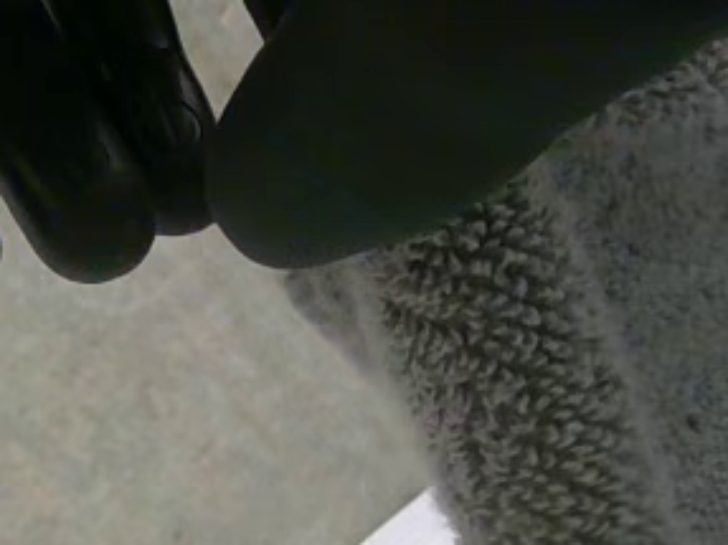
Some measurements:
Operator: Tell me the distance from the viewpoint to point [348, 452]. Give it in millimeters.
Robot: about 812 millimetres
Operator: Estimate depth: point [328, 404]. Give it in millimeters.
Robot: about 804 millimetres
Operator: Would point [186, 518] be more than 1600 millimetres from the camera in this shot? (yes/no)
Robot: no
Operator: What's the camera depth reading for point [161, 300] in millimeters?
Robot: about 750 millimetres
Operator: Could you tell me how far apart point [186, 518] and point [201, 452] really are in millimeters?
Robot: about 53 millimetres
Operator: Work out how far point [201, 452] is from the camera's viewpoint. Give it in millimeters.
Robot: about 765 millimetres
